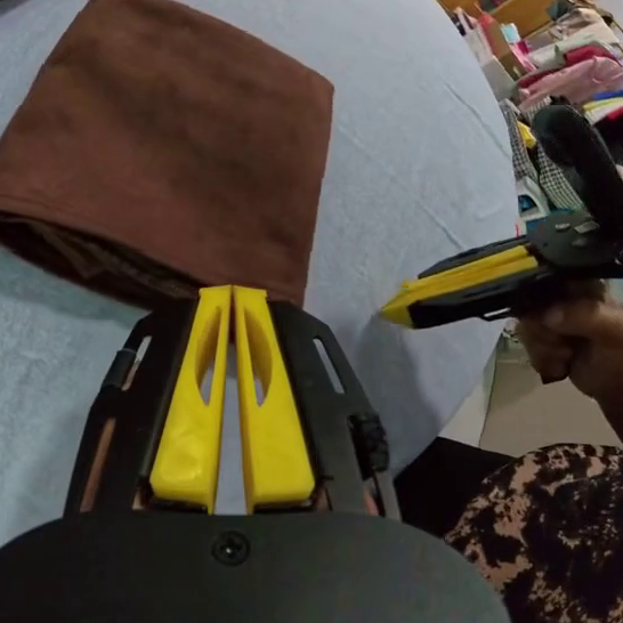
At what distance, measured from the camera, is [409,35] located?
21.82 inches

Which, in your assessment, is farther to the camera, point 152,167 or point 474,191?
point 474,191

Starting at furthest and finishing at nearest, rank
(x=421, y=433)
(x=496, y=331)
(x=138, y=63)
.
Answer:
(x=496, y=331) → (x=421, y=433) → (x=138, y=63)

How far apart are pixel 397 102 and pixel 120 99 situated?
1.450ft

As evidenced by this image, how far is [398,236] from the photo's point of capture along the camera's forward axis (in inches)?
16.56

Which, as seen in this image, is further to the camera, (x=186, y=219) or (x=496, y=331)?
(x=496, y=331)

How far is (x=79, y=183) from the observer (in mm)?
177

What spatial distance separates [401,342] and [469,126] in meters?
0.549

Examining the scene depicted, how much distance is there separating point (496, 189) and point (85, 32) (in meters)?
0.774

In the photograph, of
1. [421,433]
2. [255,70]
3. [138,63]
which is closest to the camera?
[138,63]

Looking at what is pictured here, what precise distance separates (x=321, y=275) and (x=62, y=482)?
315 mm

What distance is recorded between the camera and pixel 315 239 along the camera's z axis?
1.119 ft

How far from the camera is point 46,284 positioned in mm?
193

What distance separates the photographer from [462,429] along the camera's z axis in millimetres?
2554

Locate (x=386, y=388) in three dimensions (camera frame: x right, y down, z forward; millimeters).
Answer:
(93, 92, 386)

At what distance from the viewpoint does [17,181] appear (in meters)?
0.147

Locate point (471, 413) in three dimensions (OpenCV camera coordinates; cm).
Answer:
(143.7, 87.5, 263.9)

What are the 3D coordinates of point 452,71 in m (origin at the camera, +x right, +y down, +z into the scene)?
(0.385, -0.569, 0.637)

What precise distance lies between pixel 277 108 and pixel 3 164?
0.856 ft

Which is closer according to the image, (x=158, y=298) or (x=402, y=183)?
(x=158, y=298)

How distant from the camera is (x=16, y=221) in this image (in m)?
0.164

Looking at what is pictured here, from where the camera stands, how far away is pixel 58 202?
0.537ft

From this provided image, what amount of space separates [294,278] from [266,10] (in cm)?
41.1
